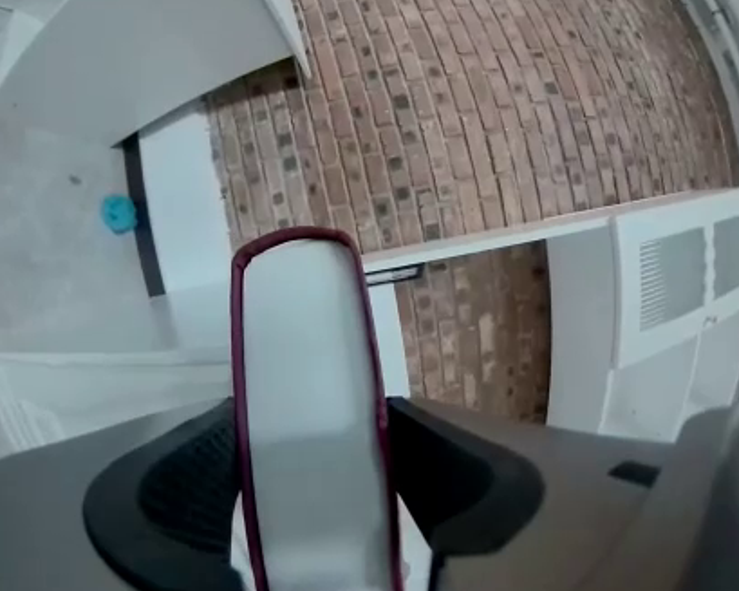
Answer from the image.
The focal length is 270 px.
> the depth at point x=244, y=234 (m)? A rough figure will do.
0.77 metres
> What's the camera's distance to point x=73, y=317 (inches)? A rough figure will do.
19 inches
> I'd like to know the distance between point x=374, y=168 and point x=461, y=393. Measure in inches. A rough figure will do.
29 inches
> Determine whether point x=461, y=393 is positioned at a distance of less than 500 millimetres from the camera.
nope
